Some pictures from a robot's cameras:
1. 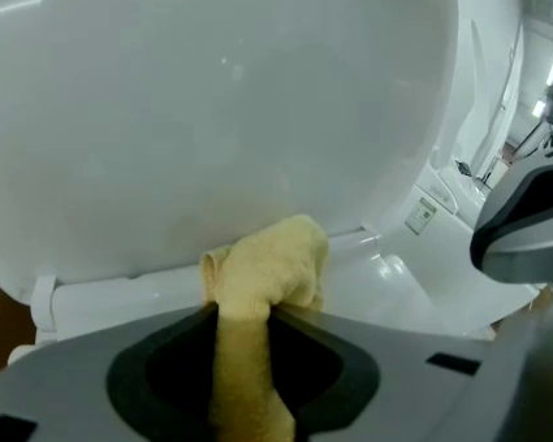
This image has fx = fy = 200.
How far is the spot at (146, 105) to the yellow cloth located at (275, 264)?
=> roughly 95 mm
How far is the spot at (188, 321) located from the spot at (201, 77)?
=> roughly 101 mm
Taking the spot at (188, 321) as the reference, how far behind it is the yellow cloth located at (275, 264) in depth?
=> roughly 29 mm
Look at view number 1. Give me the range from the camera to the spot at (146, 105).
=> roughly 52 mm
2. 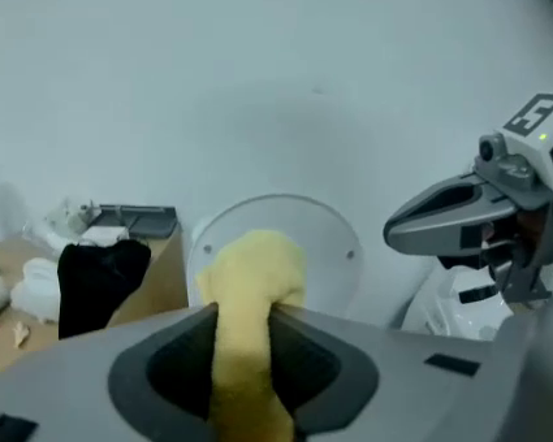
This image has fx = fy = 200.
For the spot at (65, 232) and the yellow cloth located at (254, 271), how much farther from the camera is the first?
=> roughly 261 mm
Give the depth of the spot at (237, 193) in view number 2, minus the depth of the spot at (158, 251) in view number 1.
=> 456 mm
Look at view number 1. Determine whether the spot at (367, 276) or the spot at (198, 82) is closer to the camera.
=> the spot at (198, 82)
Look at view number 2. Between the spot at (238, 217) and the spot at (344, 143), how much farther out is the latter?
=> roughly 197 mm
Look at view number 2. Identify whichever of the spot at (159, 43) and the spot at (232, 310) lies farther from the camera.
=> the spot at (159, 43)
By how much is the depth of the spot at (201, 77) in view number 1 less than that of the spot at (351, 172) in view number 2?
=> 514 mm
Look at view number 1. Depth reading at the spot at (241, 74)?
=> roughly 63 mm
